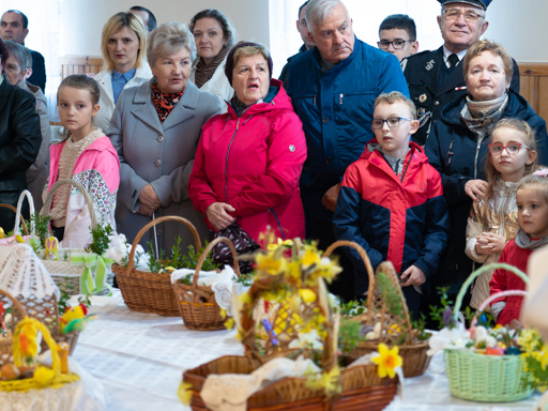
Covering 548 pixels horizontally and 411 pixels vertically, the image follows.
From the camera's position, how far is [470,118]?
353cm

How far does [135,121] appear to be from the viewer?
4016mm

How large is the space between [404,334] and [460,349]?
151mm

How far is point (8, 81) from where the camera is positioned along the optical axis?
4.98 metres

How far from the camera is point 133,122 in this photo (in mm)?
4016

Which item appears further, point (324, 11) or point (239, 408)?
point (324, 11)

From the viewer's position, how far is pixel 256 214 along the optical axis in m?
3.69

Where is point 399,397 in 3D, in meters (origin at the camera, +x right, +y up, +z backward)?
(0.25, -0.38, -1.89)

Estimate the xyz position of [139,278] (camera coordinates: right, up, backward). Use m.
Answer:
(-0.40, -0.22, -2.83)

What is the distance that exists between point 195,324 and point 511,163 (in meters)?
1.32

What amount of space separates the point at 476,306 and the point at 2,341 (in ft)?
5.53

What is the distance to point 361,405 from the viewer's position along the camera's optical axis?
5.99 feet

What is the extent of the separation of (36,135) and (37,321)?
8.70ft

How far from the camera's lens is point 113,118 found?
13.4ft

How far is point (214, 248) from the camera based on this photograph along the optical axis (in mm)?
3333

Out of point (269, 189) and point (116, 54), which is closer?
point (269, 189)

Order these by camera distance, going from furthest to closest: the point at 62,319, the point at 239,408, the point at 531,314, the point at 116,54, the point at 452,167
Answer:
the point at 116,54 > the point at 452,167 > the point at 62,319 > the point at 239,408 > the point at 531,314

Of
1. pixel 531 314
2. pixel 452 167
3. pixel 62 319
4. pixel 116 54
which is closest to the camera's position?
pixel 531 314

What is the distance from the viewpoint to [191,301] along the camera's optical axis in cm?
262

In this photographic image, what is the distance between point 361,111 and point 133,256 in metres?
1.31

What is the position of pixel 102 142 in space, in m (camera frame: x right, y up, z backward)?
(-0.69, 0.25, -3.78)

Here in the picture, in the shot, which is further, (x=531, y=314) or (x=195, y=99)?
(x=195, y=99)

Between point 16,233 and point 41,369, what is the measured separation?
4.35 feet
